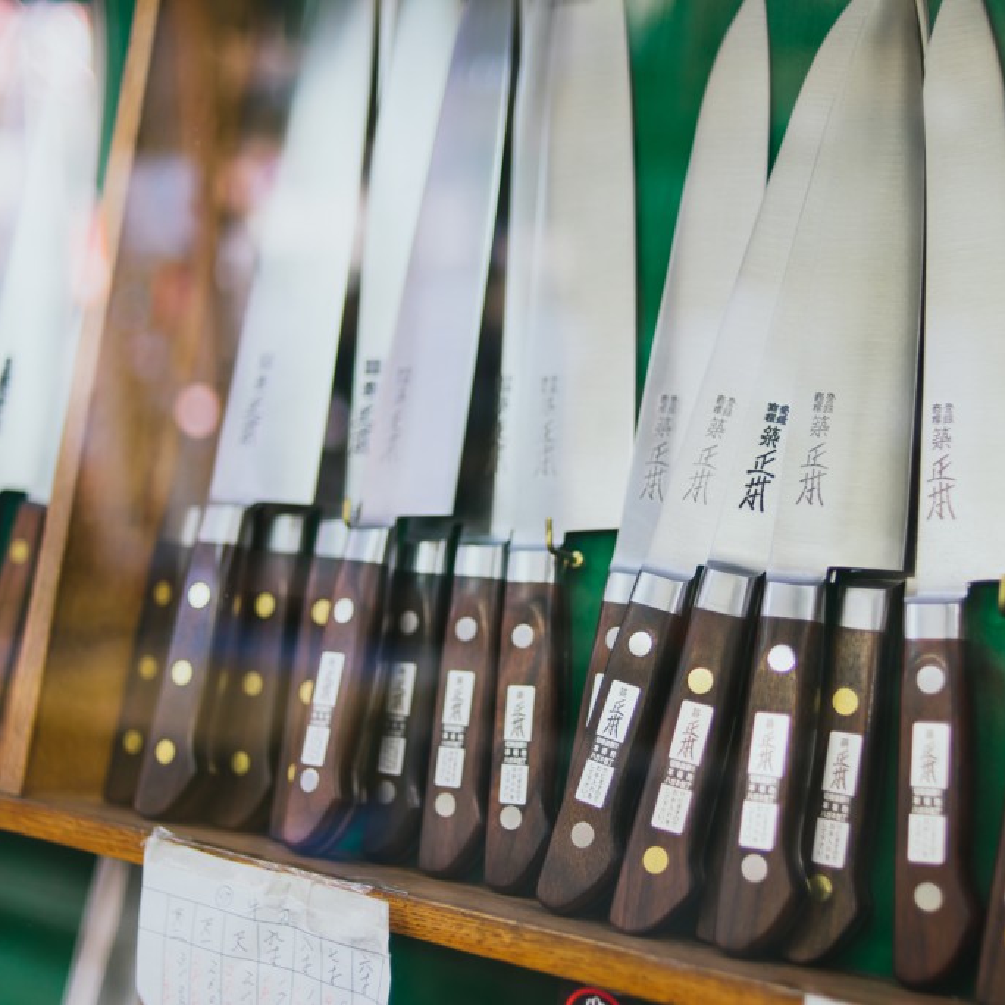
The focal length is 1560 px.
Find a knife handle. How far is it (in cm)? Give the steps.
Position in the image: (935, 800)
Opposite edges: (932, 983), (935, 604)
Size in the image = √((935 − 932)² + (983 − 604)²) = 379 px
Actual size ≈ 12.0 cm
Depth = focal length × actual size ÷ size in the image = 1560 × 12.0 ÷ 379 = 49.4 cm
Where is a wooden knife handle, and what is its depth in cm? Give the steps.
Position in the image: (842, 776)
Opposite edges: (822, 957), (867, 586)
Size in the image = √((867 − 822)² + (957 − 586)²) = 374 px
Actual size ≈ 12.2 cm
Depth = focal length × actual size ÷ size in the image = 1560 × 12.2 ÷ 374 = 50.9 cm
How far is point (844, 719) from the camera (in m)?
0.516
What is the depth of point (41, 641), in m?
0.658
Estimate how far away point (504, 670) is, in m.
0.573
